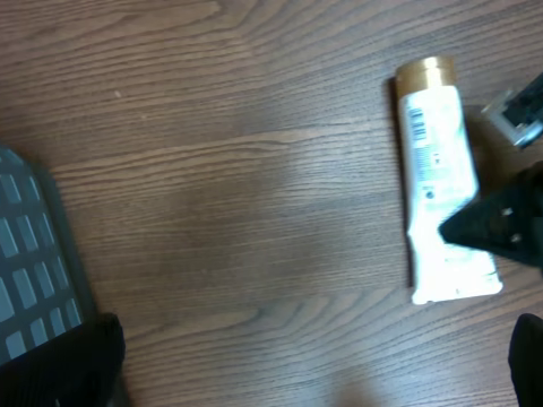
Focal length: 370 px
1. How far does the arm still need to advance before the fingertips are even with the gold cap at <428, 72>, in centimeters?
Around 24 centimeters
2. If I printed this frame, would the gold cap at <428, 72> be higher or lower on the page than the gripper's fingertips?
Higher
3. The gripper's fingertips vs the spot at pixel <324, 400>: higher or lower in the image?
Higher
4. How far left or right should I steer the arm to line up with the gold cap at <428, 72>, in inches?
4 inches to the right
